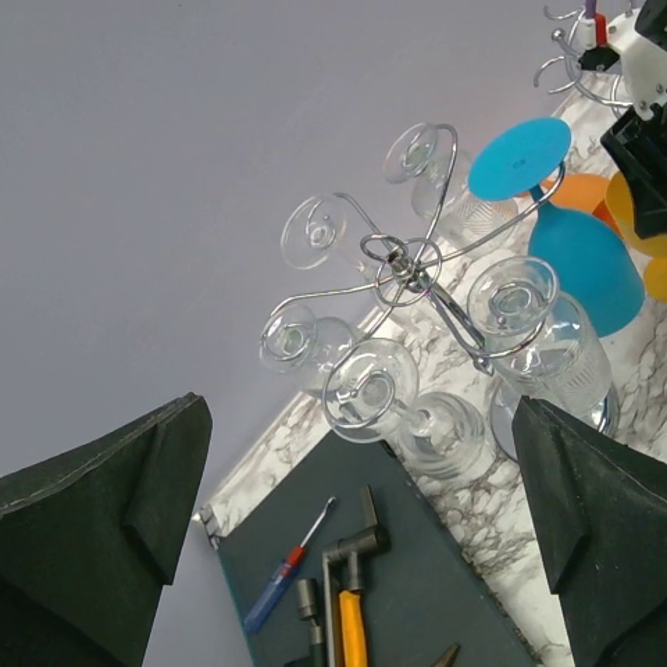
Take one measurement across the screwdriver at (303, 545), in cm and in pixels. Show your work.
Actual span ≈ 19.7 cm
Edges: (246, 631), (336, 497)
Span in pixels = √((336 - 246)² + (631 - 497)²) = 161 px
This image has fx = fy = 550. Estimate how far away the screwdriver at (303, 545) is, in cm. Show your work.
Distance = focal length × actual span / span in pixels = 550 × 19.7 / 161 = 67.3 cm
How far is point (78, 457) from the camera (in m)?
0.097
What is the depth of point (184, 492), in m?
0.133
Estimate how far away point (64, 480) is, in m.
0.087
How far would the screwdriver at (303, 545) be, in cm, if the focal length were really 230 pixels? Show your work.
Distance = focal length × actual span / span in pixels = 230 × 19.7 / 161 = 28.1 cm
